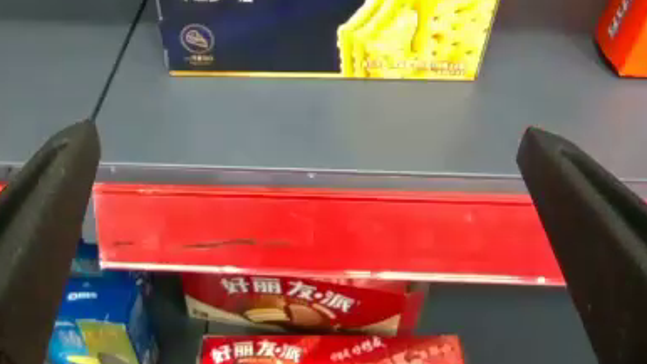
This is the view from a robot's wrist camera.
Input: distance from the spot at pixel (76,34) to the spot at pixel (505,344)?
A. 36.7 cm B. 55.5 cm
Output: B
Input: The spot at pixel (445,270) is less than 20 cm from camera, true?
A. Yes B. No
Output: B
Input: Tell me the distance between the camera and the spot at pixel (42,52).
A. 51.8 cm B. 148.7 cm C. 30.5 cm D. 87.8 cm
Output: C
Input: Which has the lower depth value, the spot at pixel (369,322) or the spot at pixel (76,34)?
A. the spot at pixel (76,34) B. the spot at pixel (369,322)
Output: A
